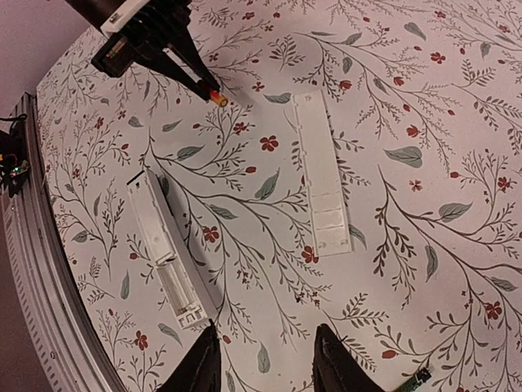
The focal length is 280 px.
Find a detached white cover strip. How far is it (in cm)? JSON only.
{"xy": [329, 218], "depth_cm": 21.3}
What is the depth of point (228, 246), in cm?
23.2
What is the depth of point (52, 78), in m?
0.451
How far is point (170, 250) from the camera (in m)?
0.221
